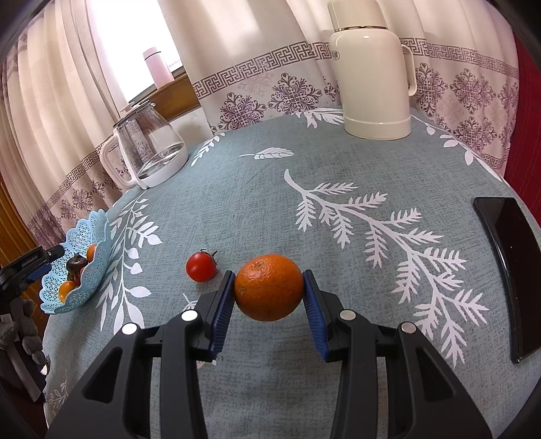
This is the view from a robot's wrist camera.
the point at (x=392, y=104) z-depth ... 24 centimetres.
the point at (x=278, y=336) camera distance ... 13 centimetres.
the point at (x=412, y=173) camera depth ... 20 centimetres.
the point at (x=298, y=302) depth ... 11 centimetres.
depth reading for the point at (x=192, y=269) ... 17 centimetres.
